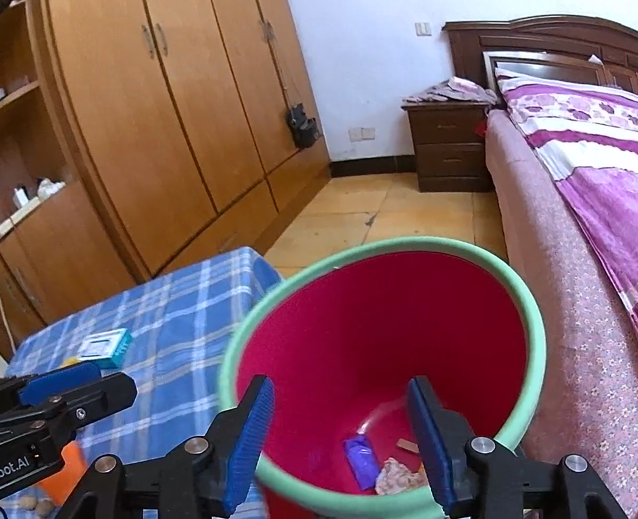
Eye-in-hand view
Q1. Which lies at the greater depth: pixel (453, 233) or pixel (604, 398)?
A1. Pixel (453, 233).

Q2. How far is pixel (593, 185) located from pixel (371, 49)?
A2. 168.5cm.

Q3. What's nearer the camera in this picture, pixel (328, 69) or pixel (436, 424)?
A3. Pixel (436, 424).

